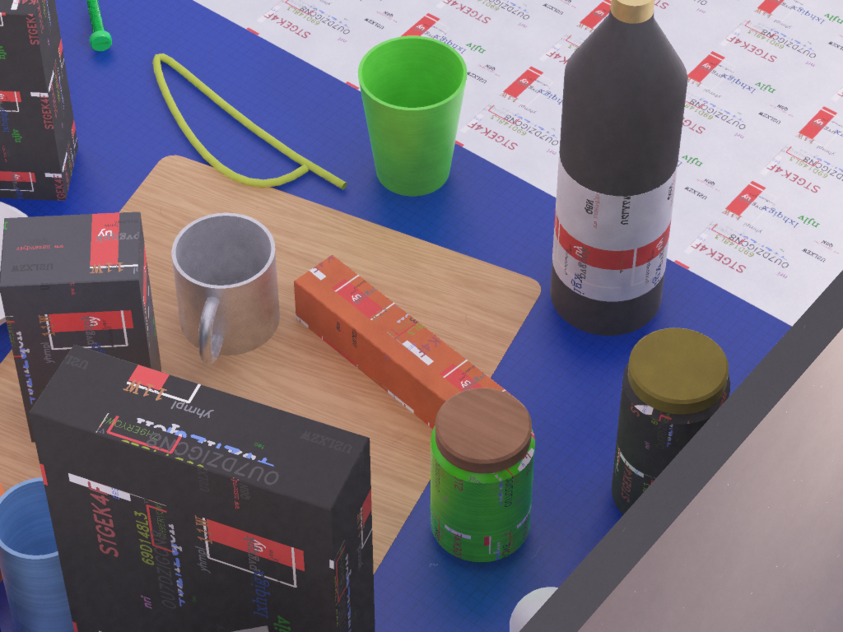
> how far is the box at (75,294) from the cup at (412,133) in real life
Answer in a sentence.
My estimate is 0.35 m.
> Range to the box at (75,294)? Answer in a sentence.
That's 1.57 m.
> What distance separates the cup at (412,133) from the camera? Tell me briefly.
Depth: 1.79 m.
